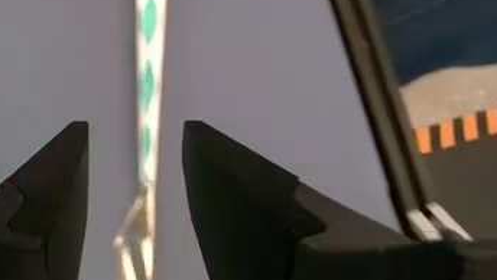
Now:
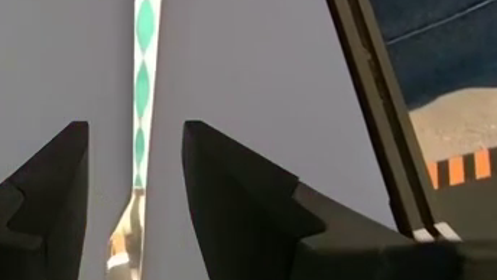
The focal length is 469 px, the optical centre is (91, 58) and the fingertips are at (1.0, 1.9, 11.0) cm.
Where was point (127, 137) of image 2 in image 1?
[131, 135]
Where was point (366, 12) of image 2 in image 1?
[363, 1]
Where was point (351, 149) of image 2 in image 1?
[349, 142]
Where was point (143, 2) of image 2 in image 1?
out of view
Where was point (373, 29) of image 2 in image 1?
[371, 18]
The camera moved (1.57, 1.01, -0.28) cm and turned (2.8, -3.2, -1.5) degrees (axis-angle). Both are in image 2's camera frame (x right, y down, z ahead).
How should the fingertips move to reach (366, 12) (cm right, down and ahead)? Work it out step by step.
Match in image 1: (363, 1)
Lens distortion: small
Corrected for the turn = (363, 1) rotated by (-2.8, 3.2, 1.5) degrees = (399, 30)
Shift in x = 399 − 366 = 33 px
Pixels from centre = 399 − 91 = 308 px
Depth = (focal length × move right − pixels from centre × move ahead) ÷ shift = (469 × 1.57 − 308 × (-0.28)) ÷ 33 = (736.33 − (-86.24)) ÷ 33 = 822.57 ÷ 33 = 24.9 cm
Right of the camera ≈ 14.8 cm
Down from the camera ≈ -2.5 cm
From the fingertips = (right, down, depth) − fingertips = (14.8, -2.5, 24.9) − (1.0, 1.9, 11.0) = (13.8, -4.4, 13.9) cm
Between the fingers? no
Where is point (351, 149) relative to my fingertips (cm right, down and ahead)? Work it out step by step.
Match in image 1: (349, 142)
Lens distortion: small
Corrected for the turn = (349, 142) rotated by (-2.8, 3.2, 1.5) degrees = (385, 177)
Shift in x = 385 − 351 = 34 px
Pixels from centre = 385 − 91 = 294 px
Depth = (focal length × move right − pixels from centre × move ahead) ÷ shift = (469 × 1.57 − 294 × (-0.28)) ÷ 34 = (736.33 − (-82.32)) ÷ 34 = 818.65 ÷ 34 = 24.1 cm
Right of the camera = (x − centre x) × depth ÷ focal length = (351 − 91) × 24.1 ÷ 469 = 13.4 cm
Down from the camera = (y − centre y) × depth ÷ focal length = (149 − 58) × 24.1 ÷ 469 = 4.7 cm
From the fingertips = (right, down, depth) − fingertips = (13.4, 4.7, 24.1) − (1.0, 1.9, 11.0) = (12.4, 2.8, 13.1) cm
Between the fingers? no
